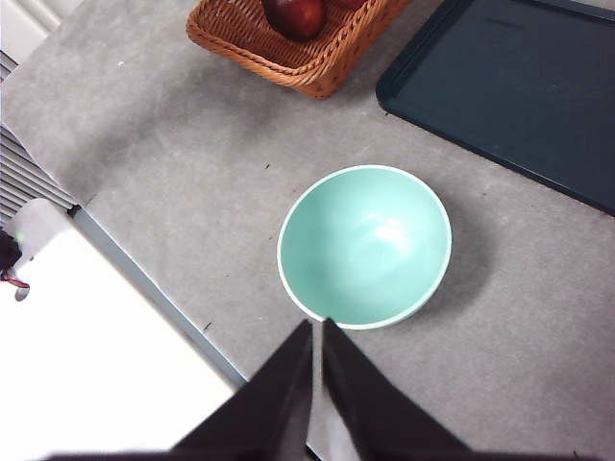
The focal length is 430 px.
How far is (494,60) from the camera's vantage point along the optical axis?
37.9cm

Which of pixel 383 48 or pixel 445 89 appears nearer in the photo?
pixel 445 89

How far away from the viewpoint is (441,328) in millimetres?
308

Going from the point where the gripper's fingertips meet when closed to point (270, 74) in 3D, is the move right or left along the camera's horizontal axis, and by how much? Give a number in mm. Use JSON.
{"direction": "left", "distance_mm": 40}

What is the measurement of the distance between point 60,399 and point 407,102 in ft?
1.346

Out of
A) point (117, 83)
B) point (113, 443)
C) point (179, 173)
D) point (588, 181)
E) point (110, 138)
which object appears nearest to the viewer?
point (588, 181)

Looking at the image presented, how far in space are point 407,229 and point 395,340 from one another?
0.084m

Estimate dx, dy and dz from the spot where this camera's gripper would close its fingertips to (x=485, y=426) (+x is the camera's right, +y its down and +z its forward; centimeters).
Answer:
(10.6, 9.5, 15.1)

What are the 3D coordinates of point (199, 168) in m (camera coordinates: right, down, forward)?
(-0.120, -0.063, 0.448)

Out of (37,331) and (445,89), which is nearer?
(445,89)

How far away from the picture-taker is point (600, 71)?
0.342 meters

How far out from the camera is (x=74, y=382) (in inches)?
15.39

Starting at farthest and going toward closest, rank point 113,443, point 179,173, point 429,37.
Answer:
point 179,173, point 429,37, point 113,443

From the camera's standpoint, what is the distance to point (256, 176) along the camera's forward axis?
1.374 ft

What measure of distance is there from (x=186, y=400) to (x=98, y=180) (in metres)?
0.277

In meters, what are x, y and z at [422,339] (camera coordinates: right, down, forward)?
(0.076, 0.079, 0.309)

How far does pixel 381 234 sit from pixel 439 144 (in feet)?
0.314

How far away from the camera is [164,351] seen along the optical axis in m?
0.375

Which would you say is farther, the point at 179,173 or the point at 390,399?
the point at 179,173

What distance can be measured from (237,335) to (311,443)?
0.102 metres

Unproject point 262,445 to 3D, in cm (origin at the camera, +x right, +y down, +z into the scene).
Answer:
(-0.8, 3.4, 6.8)

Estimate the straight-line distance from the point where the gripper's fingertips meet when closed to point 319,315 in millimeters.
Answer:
163

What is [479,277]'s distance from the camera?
31.4 centimetres

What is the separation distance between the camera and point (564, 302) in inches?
11.35

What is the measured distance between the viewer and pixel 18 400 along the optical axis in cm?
40.4

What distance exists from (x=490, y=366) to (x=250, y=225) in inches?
8.96

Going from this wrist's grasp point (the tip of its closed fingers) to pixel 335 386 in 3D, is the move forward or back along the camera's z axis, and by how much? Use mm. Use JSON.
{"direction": "back", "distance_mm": 33}
